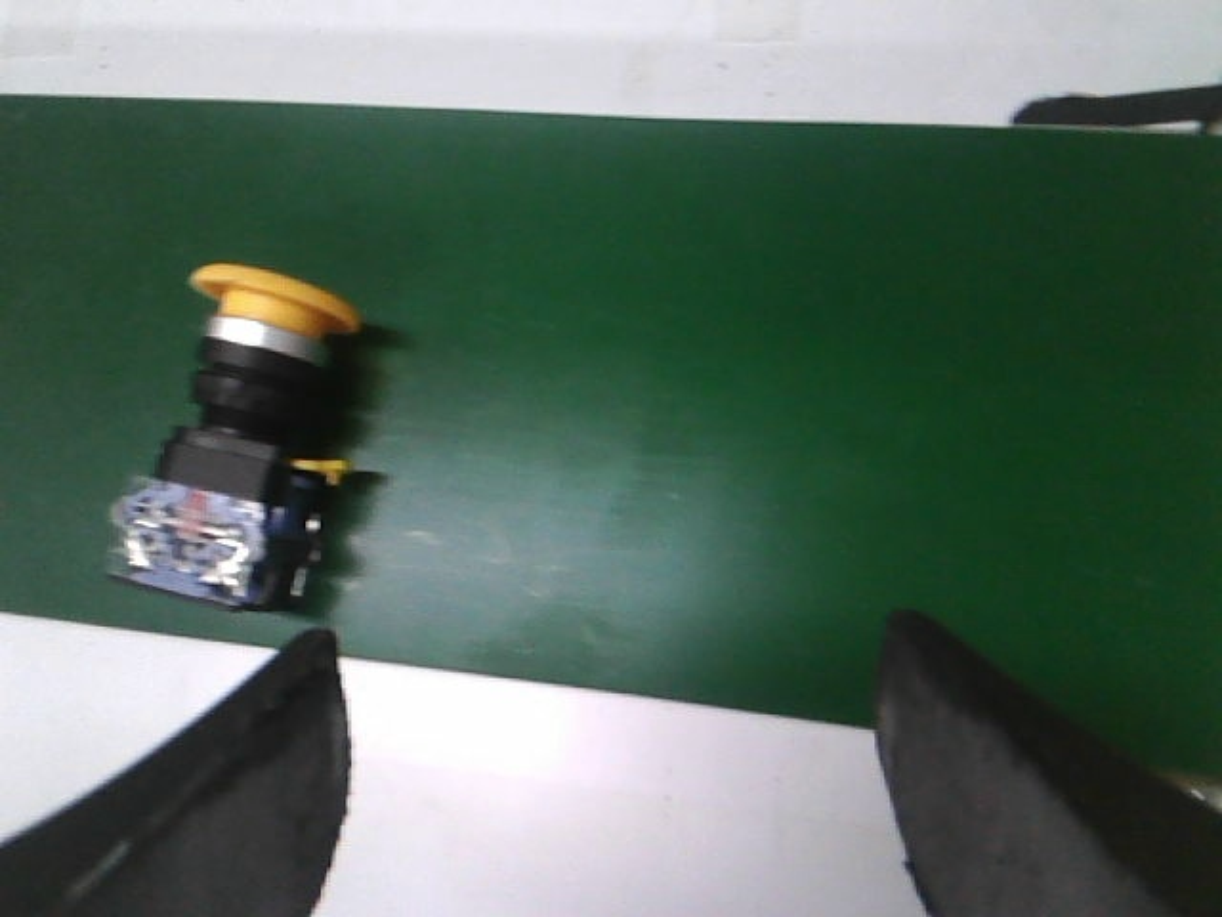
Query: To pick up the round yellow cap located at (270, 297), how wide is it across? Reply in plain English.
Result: About 1.1 cm.
